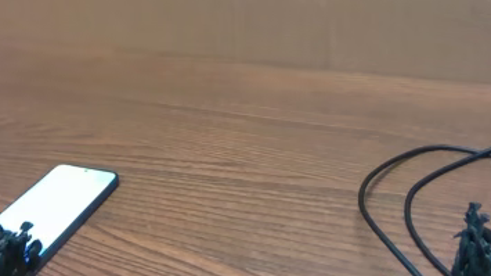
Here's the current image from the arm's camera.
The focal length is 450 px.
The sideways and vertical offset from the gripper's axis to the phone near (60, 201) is 6.5in to the left and 7.6in down.
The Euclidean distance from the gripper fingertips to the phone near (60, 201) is 14.0in.
